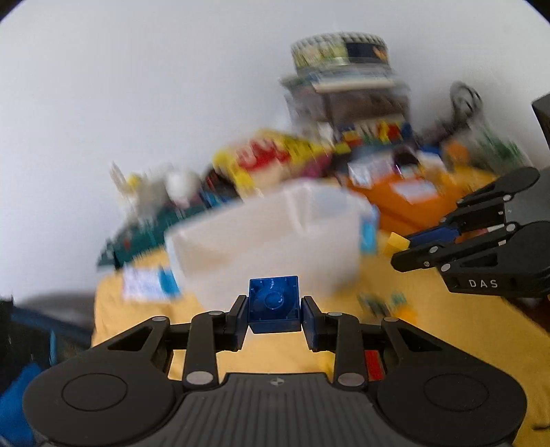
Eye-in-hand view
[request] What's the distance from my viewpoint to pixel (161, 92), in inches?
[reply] 22.3 in
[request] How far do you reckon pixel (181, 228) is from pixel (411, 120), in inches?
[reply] 25.7 in
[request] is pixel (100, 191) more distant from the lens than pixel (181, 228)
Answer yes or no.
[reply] Yes
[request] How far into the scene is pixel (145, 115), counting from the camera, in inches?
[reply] 22.7 in
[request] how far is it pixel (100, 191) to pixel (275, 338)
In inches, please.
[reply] 25.4 in
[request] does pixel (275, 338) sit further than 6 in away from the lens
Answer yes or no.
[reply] Yes
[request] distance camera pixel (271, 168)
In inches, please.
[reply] 21.1 in
